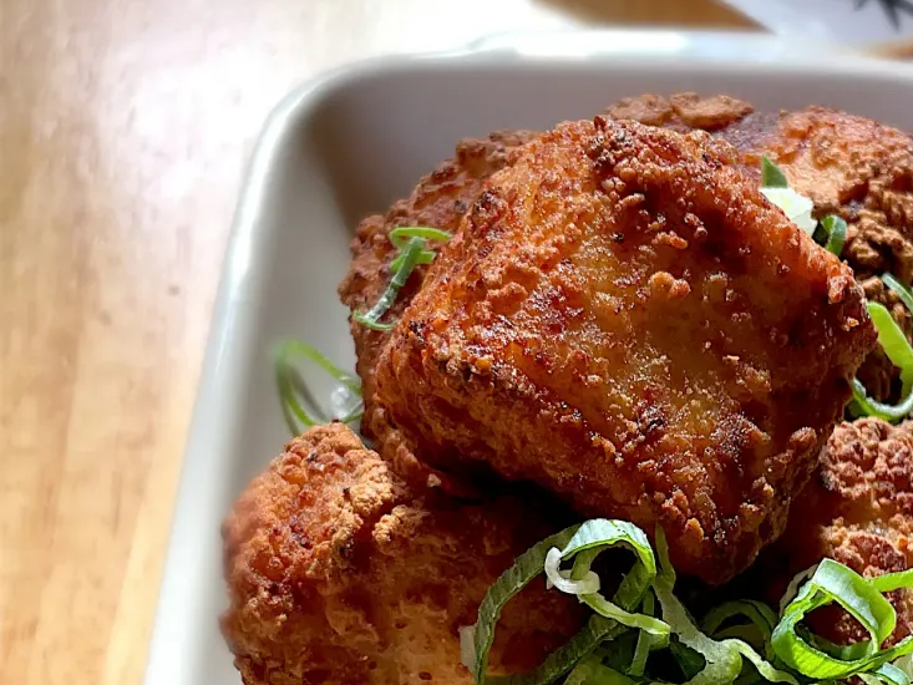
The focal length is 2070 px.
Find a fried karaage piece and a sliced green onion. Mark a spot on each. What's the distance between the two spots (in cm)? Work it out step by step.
Fried karaage piece: at (629, 339), depth ≈ 23.3 cm
Sliced green onion: at (596, 602), depth ≈ 23.1 cm
Gap across the image ≈ 3.0 cm
Depth gap = 23.3 − 23.1 = 0.2 cm
Distance = √(gap across the image² + depth gap²) = √(3.0² + 0.2²) = 3.0 cm
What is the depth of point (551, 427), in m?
0.229
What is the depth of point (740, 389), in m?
0.235
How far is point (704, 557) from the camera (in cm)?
23.3
